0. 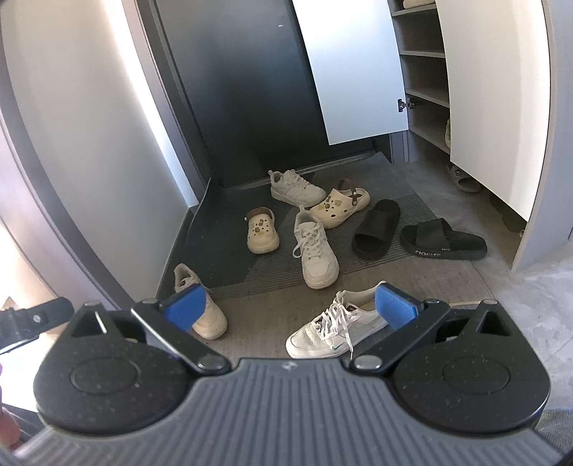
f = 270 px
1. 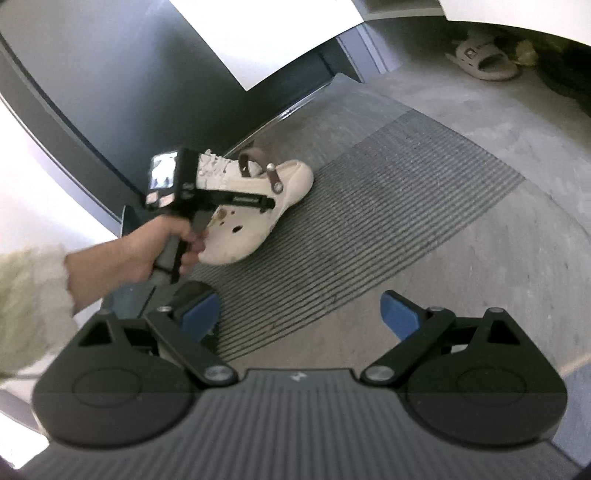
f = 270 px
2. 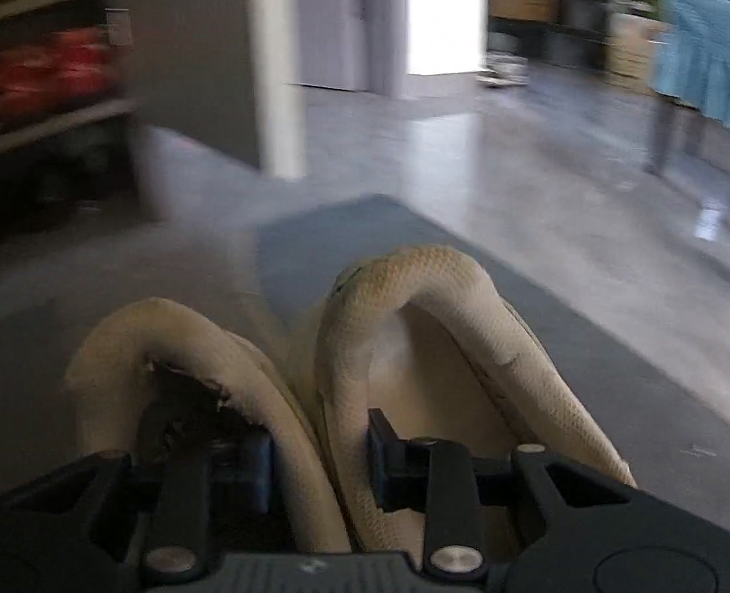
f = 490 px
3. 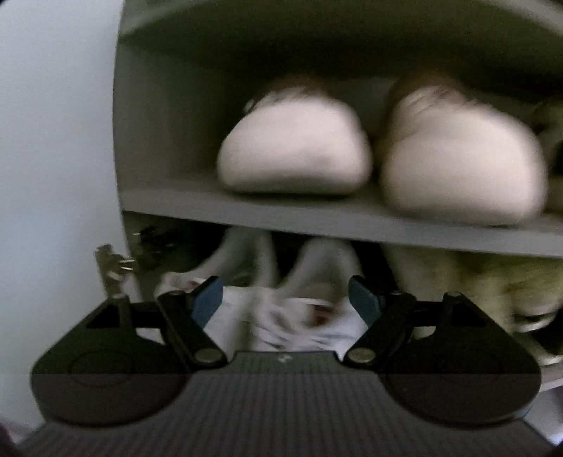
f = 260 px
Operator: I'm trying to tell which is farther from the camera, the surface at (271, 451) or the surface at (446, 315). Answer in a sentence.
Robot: Of the surface at (271, 451) and the surface at (446, 315), the one with the larger depth is the surface at (446, 315).
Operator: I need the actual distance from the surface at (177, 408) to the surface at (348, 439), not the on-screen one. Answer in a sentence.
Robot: Taking depth into account, the surface at (177, 408) and the surface at (348, 439) are 3.3 cm apart.
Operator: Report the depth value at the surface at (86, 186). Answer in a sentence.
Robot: The picture puts the surface at (86, 186) at a depth of 20.7 cm.
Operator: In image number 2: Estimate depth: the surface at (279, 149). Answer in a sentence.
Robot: The surface at (279, 149) appears at a camera distance of 31.5 cm.
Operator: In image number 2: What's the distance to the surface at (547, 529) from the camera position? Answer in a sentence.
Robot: The estimated depth of the surface at (547, 529) from the camera is 6.2 cm.
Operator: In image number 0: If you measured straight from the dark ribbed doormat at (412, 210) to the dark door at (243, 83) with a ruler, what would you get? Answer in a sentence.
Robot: The actual distance between the dark ribbed doormat at (412, 210) and the dark door at (243, 83) is close to 93.6 cm.
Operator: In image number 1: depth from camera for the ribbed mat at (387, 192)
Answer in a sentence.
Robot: Looking through the camera, the ribbed mat at (387, 192) is about 39.8 cm away.
